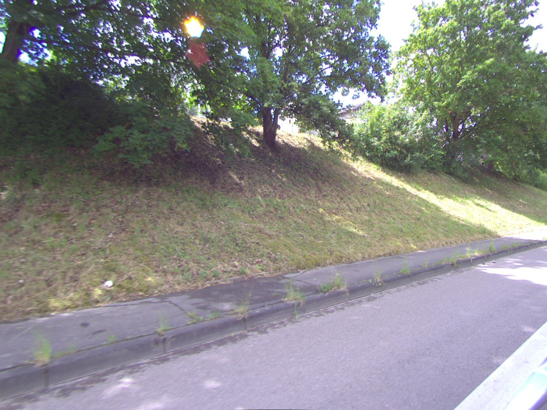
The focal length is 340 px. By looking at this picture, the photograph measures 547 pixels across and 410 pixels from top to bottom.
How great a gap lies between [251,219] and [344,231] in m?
2.74

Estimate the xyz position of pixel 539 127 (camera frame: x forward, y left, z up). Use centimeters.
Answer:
(2501, -1973, 555)

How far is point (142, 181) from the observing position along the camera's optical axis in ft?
28.3

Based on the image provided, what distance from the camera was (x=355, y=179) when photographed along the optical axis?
50.9 ft

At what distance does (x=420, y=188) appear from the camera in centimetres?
1863

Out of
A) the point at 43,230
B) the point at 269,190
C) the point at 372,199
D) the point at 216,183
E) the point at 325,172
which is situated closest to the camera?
the point at 43,230

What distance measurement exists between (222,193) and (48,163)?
4153 millimetres

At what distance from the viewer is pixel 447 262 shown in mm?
7806

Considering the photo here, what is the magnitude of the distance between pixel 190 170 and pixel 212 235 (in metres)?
3.85

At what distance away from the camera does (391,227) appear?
1086 centimetres

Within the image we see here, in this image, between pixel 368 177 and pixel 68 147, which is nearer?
pixel 68 147

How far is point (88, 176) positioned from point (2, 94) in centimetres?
227

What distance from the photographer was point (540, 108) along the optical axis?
23.9 m

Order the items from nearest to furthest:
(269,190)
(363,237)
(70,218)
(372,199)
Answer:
(70,218) < (363,237) < (269,190) < (372,199)

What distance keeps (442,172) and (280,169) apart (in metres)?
16.3

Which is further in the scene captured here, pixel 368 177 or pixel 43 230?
pixel 368 177

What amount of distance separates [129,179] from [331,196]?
22.7 feet

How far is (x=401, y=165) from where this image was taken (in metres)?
20.7

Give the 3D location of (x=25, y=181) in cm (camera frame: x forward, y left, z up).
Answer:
(688, 501, 46)

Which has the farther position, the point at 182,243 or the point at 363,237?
the point at 363,237

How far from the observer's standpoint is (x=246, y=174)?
456 inches

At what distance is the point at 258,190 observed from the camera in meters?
10.8

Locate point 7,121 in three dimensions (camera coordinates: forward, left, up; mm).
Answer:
(7953, 6230, 1887)
